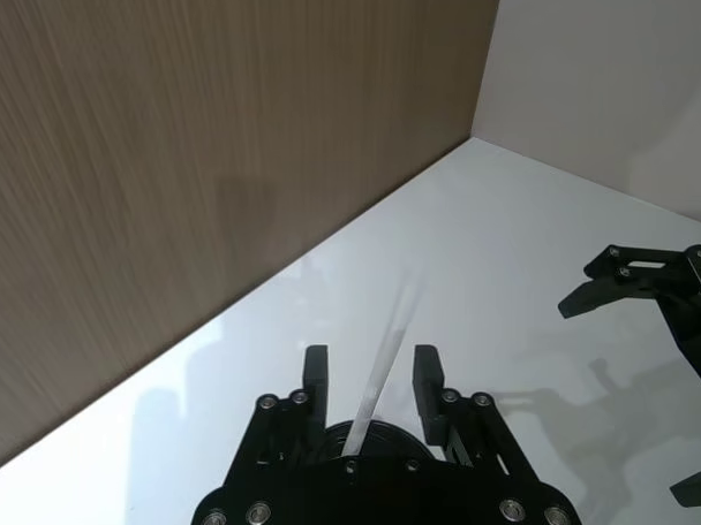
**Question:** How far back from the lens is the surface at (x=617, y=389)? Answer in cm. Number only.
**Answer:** 39.5

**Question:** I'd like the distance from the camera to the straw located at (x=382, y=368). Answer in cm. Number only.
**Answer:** 41.0

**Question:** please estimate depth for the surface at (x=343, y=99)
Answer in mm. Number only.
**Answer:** 449

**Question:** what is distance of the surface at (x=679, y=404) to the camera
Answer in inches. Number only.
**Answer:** 15.2

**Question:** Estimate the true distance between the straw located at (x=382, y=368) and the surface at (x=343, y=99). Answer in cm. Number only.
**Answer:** 26.3

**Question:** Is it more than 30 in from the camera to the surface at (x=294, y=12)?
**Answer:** no

